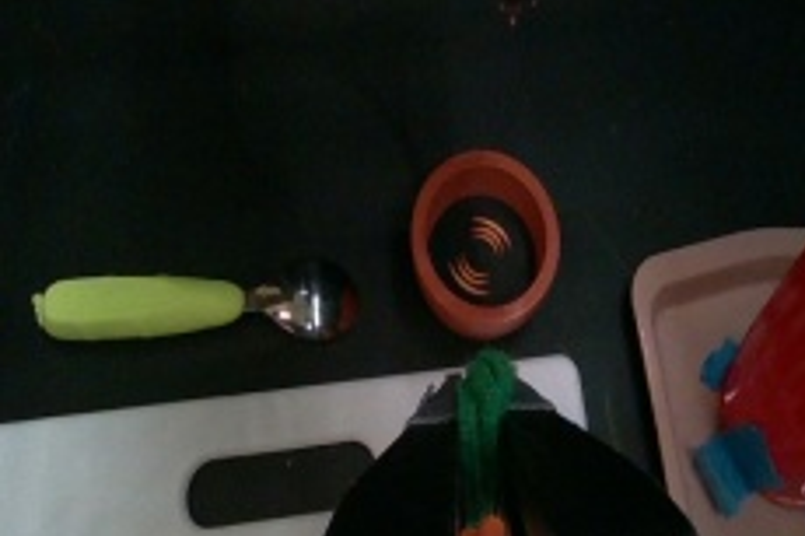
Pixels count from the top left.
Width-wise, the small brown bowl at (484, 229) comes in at 6.4cm.
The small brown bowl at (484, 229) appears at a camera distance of 26.9cm.
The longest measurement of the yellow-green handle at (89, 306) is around 8.9cm.
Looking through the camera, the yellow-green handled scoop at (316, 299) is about 26.0cm away.
